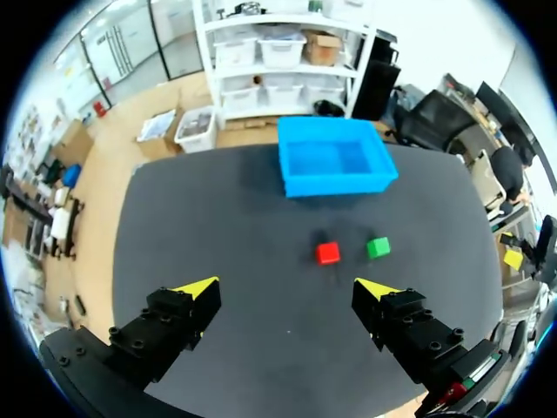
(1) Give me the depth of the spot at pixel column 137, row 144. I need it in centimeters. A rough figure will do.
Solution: 107 centimeters.
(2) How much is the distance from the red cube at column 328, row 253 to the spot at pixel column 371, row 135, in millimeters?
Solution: 294 millimeters.
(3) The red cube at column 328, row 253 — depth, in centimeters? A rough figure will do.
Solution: 29 centimeters.
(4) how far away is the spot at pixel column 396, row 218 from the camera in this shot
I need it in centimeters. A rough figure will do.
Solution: 35 centimeters.
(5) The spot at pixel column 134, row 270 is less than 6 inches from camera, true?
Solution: Nope.
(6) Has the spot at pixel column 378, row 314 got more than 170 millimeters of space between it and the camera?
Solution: Nope.
